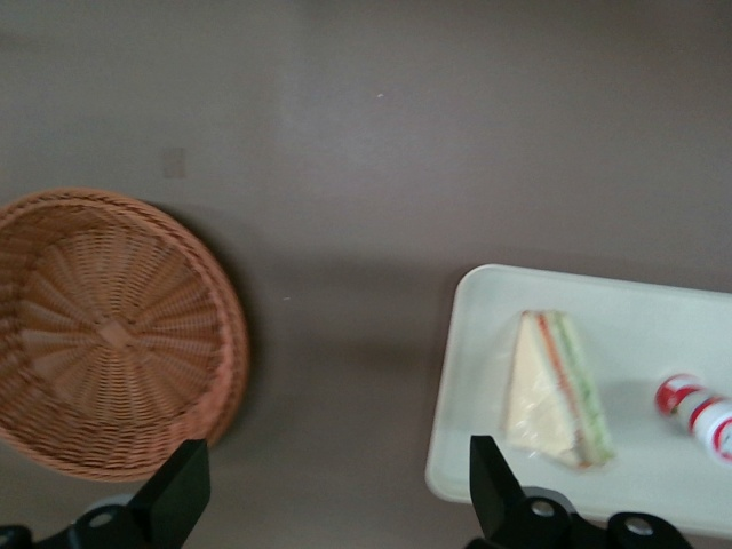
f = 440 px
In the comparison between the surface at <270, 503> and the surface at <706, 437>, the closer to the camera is the surface at <706, 437>.
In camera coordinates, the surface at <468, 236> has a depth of 44.9 centimetres.
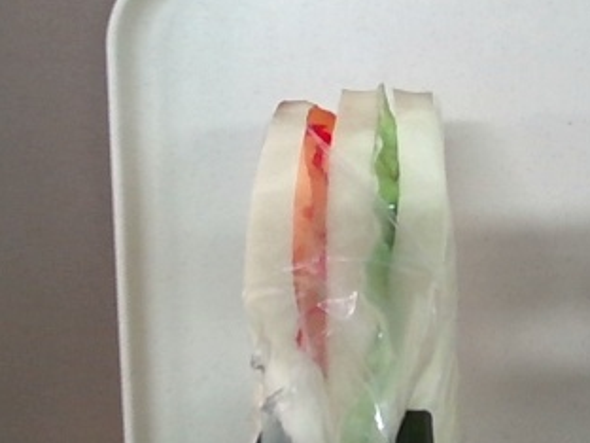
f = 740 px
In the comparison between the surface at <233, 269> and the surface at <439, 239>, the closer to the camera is the surface at <439, 239>.
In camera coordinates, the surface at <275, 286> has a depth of 15.8 centimetres.
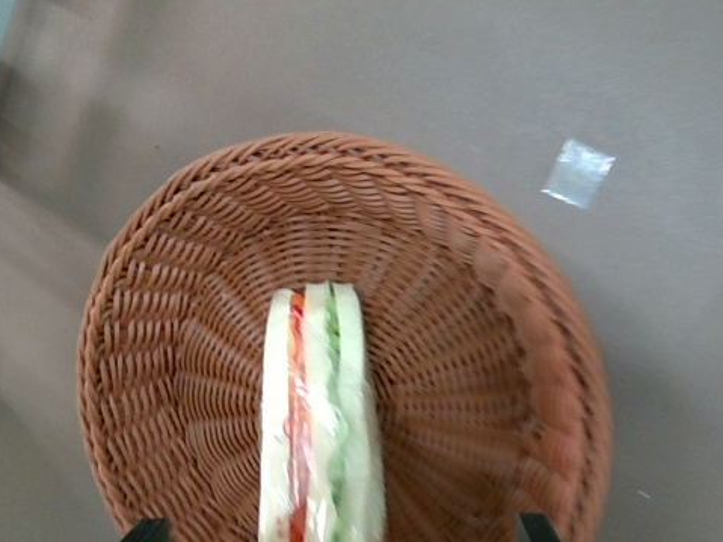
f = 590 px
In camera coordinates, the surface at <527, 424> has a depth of 30.9 centimetres.
